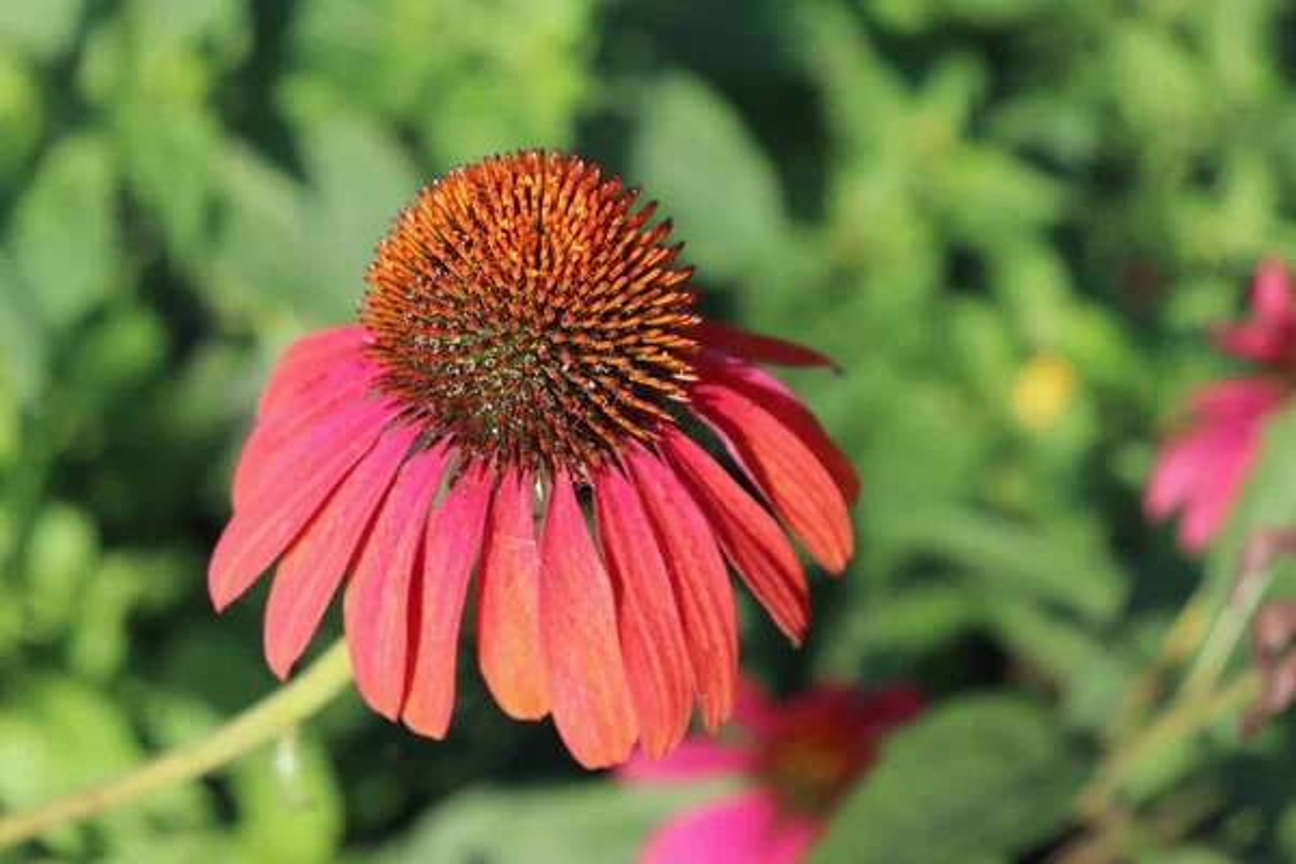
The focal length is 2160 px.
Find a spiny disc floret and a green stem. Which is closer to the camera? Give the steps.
Spiny disc floret: pixel (530, 312), depth ~ 21.8 cm
Green stem: pixel (1167, 735), depth ~ 28.7 cm
Comparison: 21.8 < 28.7
Answer: spiny disc floret
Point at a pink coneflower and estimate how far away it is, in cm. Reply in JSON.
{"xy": [508, 450], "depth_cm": 21.0}
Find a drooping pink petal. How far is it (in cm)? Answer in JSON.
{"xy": [582, 638], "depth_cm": 19.5}
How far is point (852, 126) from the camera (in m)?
0.394
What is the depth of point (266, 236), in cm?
33.4
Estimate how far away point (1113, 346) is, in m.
0.382
